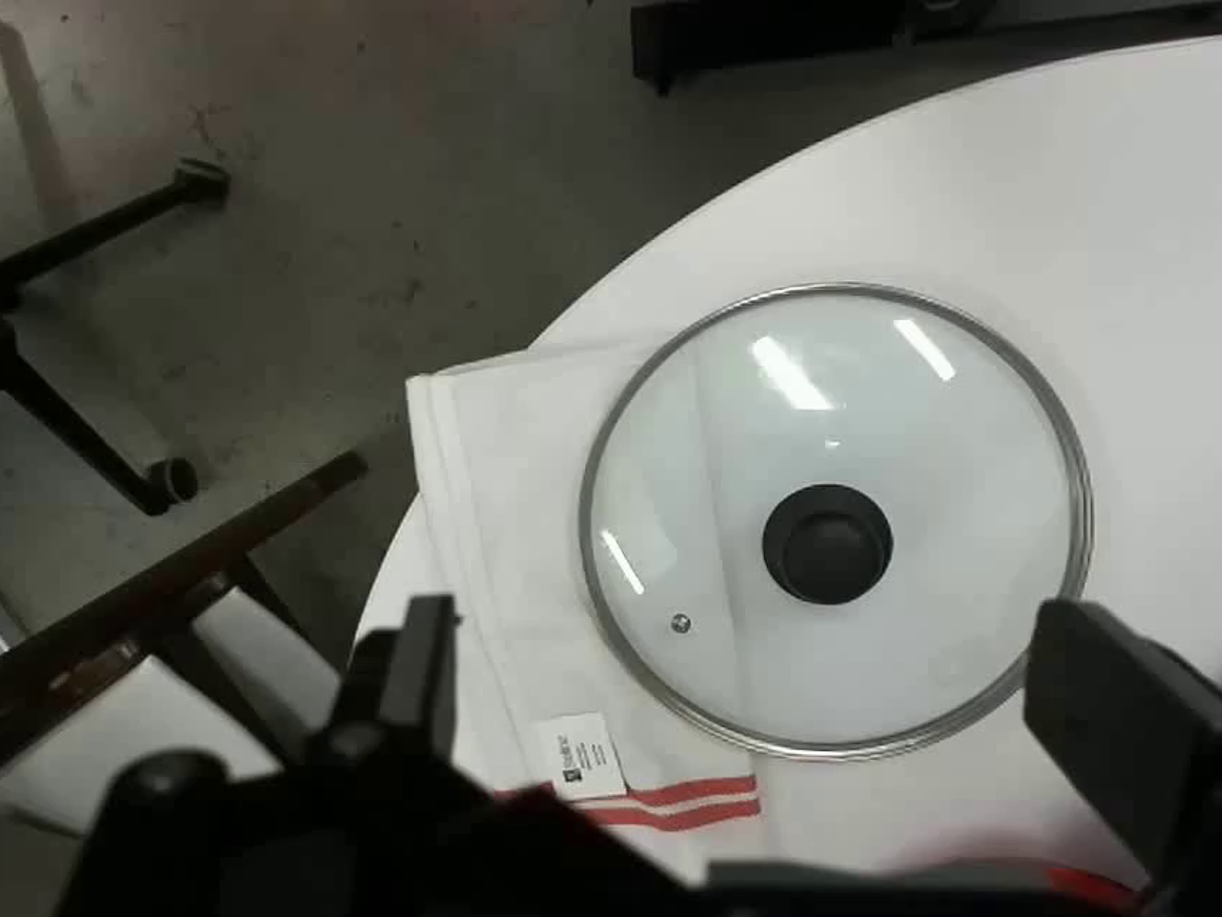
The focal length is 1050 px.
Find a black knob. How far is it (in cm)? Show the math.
Pixel: (828, 537)
Edge pixels: (763, 544), (892, 544)
Apparent size = 892 - 763 = 129 px
Actual size ~ 5.9 cm
Distance = focal length * actual size / apparent size = 1050 * 5.9 / 129 = 48.0 cm
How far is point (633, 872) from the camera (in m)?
0.089
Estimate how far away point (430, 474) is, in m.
0.570
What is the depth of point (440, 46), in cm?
127.0
